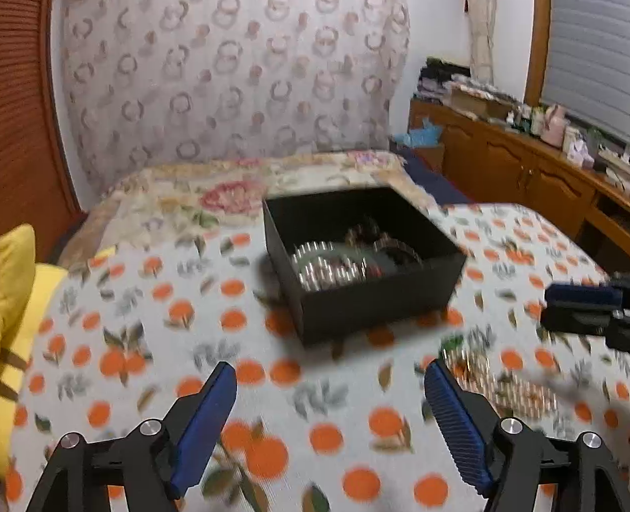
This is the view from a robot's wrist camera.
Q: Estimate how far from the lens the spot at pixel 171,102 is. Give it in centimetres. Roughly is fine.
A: 162 cm
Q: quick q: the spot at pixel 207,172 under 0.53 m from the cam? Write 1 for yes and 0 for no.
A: 0
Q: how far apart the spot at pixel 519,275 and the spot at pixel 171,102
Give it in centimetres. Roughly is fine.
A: 202 cm
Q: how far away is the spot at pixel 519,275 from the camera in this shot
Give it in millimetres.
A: 280 mm
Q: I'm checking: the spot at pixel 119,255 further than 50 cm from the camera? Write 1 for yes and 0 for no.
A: 0
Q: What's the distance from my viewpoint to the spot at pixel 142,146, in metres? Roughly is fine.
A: 1.71 m
